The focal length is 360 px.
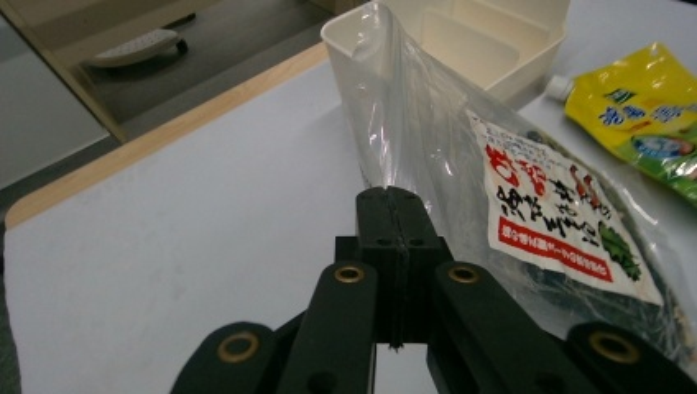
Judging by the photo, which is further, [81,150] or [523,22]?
[81,150]

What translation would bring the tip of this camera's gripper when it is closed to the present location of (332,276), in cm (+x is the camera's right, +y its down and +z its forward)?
(-1.3, 0.9, -4.2)

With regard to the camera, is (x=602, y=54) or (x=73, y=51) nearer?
(x=602, y=54)

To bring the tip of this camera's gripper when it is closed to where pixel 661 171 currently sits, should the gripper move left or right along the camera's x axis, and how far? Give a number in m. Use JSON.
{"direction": "right", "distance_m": 0.242}

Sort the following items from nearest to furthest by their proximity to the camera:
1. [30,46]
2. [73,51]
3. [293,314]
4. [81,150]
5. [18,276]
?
[293,314]
[18,276]
[30,46]
[73,51]
[81,150]

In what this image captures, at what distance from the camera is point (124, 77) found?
1.62 meters

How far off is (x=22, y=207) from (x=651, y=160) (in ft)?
2.05

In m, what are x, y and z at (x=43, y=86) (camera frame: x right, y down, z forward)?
(-0.934, -0.340, 1.083)

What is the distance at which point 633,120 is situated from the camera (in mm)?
336

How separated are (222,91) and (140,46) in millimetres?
450

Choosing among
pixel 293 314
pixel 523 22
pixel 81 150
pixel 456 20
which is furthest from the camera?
pixel 81 150

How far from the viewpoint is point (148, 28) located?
119.8cm

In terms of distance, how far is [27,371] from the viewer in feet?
0.88

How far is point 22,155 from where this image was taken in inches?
45.39

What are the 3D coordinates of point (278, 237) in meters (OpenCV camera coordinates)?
(-0.062, 0.035, 0.314)

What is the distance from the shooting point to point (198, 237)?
1.058 ft

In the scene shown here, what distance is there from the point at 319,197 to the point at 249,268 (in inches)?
3.51

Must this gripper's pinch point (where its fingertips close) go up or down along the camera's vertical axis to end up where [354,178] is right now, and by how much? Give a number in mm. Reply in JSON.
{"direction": "up", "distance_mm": 26}

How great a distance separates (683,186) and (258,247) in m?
0.34

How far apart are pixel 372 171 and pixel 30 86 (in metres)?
1.37

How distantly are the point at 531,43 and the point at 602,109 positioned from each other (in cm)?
11.4

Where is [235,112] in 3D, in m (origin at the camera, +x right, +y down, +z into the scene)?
(-0.134, -0.101, 0.424)

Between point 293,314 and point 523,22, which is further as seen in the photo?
point 523,22

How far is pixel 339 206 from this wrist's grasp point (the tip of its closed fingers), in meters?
0.21

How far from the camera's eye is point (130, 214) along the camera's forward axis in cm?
34.9

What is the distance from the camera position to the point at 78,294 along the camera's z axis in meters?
0.30

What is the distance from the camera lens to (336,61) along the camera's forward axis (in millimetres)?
336
